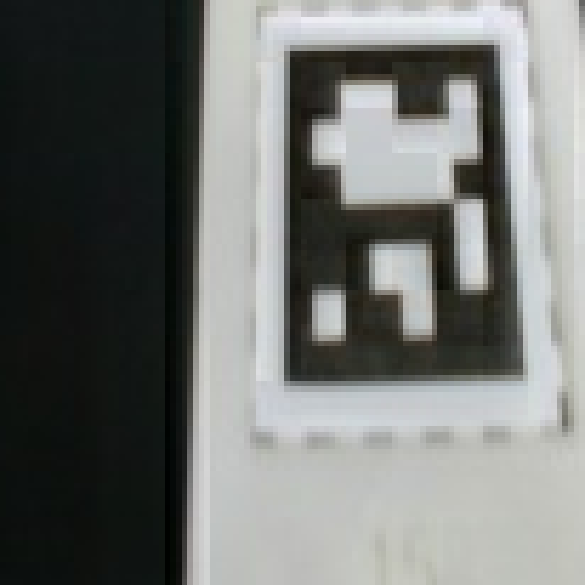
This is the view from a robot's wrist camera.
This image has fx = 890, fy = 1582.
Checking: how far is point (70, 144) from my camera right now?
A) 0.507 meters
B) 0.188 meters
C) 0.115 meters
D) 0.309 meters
B) 0.188 meters
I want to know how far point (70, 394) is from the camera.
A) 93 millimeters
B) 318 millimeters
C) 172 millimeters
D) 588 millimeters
C) 172 millimeters
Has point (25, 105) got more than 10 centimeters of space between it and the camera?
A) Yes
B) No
A) Yes
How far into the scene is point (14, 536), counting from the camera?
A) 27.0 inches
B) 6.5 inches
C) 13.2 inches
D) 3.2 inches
B) 6.5 inches
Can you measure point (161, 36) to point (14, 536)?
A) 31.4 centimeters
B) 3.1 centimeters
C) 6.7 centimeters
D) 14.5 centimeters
C) 6.7 centimeters
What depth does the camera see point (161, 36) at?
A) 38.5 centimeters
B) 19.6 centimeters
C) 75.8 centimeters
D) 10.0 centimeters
B) 19.6 centimeters
